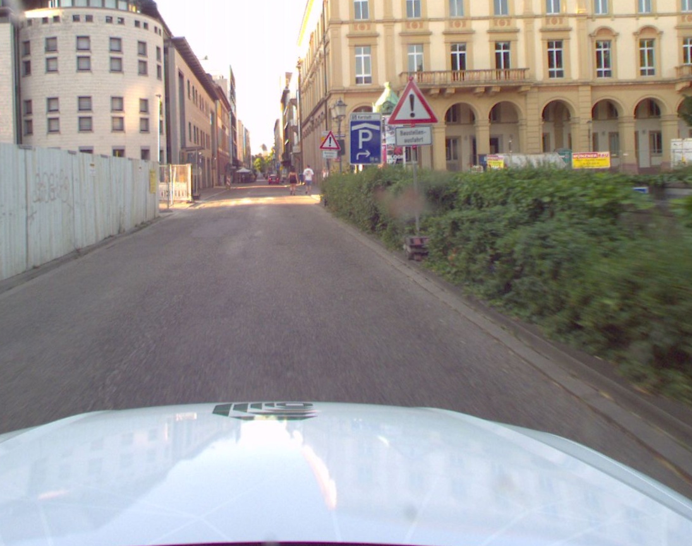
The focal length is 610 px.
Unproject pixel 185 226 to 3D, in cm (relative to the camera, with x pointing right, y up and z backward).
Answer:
(-499, 136, -1835)

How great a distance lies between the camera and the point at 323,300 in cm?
756

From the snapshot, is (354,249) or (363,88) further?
(363,88)

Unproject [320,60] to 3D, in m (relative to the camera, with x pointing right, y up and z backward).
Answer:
(-2.21, 17.71, -49.98)

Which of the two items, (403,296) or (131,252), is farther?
(131,252)

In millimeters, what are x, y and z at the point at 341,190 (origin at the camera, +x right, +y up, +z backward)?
(-208, 2306, -17254)

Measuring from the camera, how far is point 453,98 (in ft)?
148

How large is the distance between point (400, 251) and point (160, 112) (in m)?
32.0

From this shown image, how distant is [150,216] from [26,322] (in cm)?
1382

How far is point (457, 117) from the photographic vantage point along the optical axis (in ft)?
162

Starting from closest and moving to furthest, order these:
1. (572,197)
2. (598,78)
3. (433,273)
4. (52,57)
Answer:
1. (572,197)
2. (433,273)
3. (52,57)
4. (598,78)

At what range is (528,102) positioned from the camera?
150ft

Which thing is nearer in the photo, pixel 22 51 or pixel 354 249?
pixel 354 249

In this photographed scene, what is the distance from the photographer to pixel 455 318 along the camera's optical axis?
6.84 m

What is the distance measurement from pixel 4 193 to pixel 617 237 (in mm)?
7843

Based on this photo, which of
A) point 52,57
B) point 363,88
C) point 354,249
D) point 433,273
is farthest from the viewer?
point 363,88

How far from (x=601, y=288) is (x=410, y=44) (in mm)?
42722

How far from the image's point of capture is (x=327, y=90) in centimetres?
4752

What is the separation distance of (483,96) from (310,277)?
39.8 metres

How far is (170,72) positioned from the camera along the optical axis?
137 ft

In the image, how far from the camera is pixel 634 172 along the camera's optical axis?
1183 centimetres

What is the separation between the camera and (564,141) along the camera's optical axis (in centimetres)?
5086

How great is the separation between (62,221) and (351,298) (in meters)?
6.44
